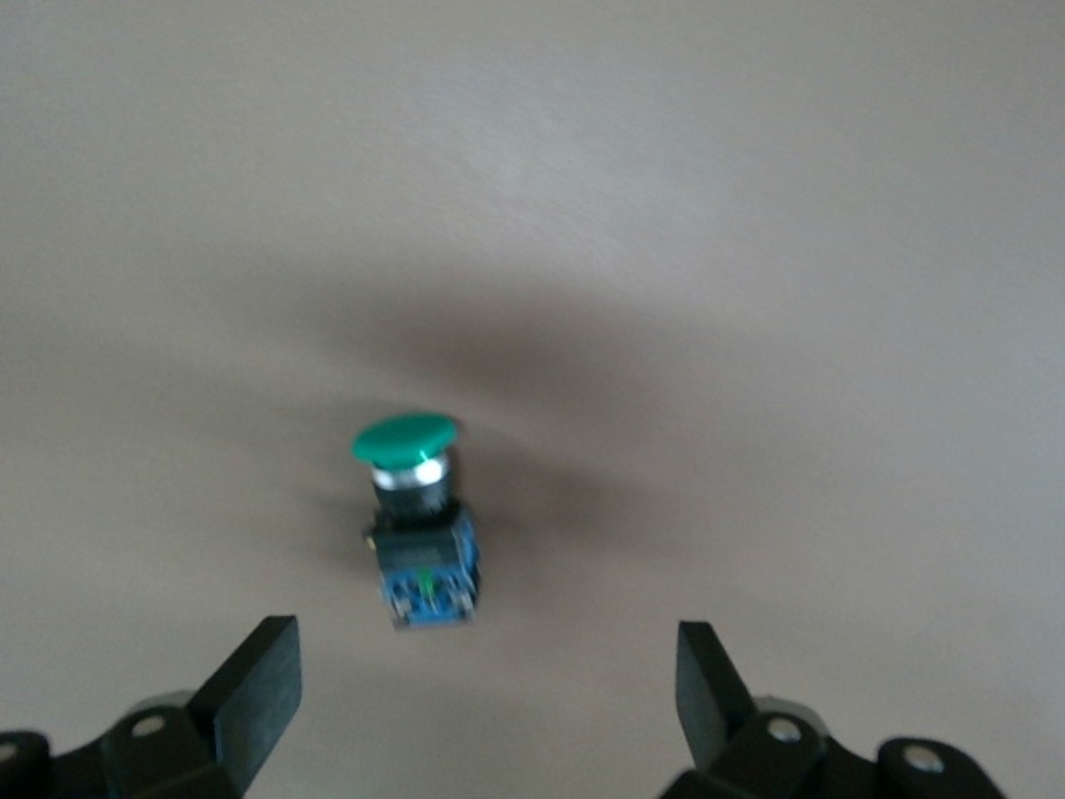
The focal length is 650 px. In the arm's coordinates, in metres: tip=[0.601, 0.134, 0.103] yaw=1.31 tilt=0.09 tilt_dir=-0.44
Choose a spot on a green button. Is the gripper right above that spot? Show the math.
Green button: pixel (396, 441)
Spot straight below the gripper: (512, 493)
Gap right in the picture ≈ -0.040 m
Gap up in the picture ≈ 0.031 m
Picture right, in the arm's axes = (cos(yaw), sin(yaw)) = (cos(1.31), sin(1.31)) = (0.258, 0.966)
Picture up, in the arm's axes = (-sin(yaw), cos(yaw)) = (-0.966, 0.258)
Move = gap right × picture right + gap up × picture up = -0.040 × (0.258, 0.966) + 0.031 × (-0.966, 0.258) = (-0.040, -0.031) m
Target = tip + move = (0.601, 0.134) + (-0.040, -0.031) = (0.561, 0.103) m
Length of the move = √((-0.040)² + (-0.031)²) = 0.051 m
Lined up (within 0.02 m)? 0.051 ≥ 0.02, so no
